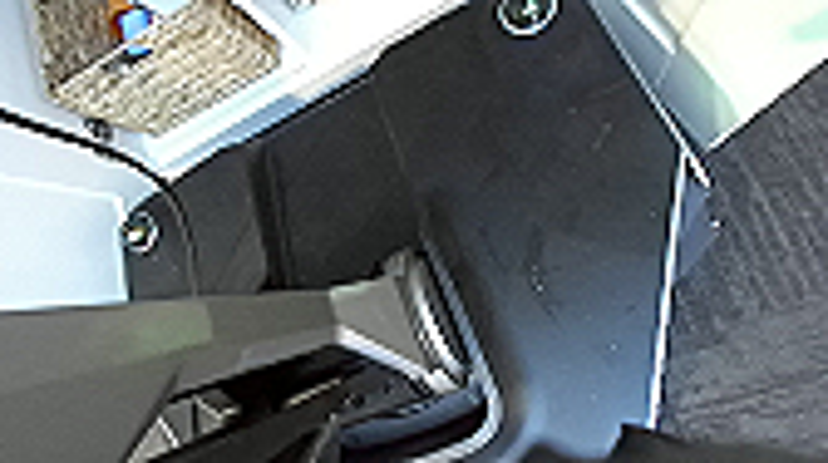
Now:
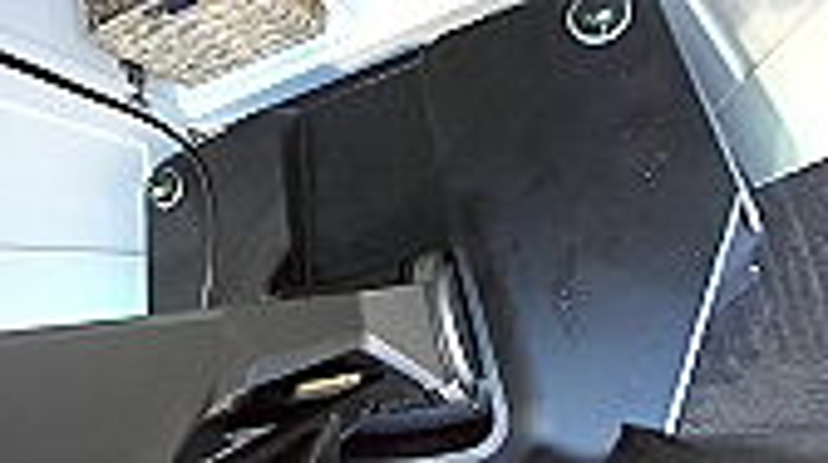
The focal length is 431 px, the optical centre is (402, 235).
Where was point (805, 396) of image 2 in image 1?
[796, 345]
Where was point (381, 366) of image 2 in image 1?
[362, 361]
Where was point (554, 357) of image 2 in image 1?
[535, 334]
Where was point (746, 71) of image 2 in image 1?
[674, 43]
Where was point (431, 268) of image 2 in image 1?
[401, 263]
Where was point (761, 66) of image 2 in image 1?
[686, 36]
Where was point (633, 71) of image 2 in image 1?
[567, 54]
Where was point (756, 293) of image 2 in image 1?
[729, 253]
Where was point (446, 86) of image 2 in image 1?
[397, 94]
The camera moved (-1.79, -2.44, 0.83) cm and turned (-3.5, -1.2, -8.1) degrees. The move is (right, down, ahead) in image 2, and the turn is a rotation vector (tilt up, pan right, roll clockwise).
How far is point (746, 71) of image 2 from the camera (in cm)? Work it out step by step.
Same point in image 1: (674, 43)
Lens distortion: small
Corrected for the turn = (674, 43) rotated by (3.5, 1.2, 8.1) degrees = (722, 51)
Parallax in x = 722 - 746 = -24 px
Pixels from centre = 722 - 402 = 320 px
Depth = (focal length · move right - pixels from centre · move ahead) / parallax = (431 · (-1.79) - 320 · 0.83) / (-24) = (-771.49 - 265.6) / (-24) = -1037.09 / (-24) = 43.2 cm
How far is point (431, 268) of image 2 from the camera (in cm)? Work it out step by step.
Same point in image 1: (401, 263)
Lens distortion: small
Corrected for the turn = (401, 263) rotated by (3.5, 1.2, 8.1) degrees = (408, 237)
Parallax in y = 237 - 268 = -31 px
Pixels from centre = 237 - 235 = 2 px
Depth = (focal length · move down - pixels from centre · move ahead) / parallax = (431 · (-2.44) - 2 · 0.83) / (-31) = (-1051.64 - 1.66) / (-31) = -1053.3 / (-31) = 34.0 cm
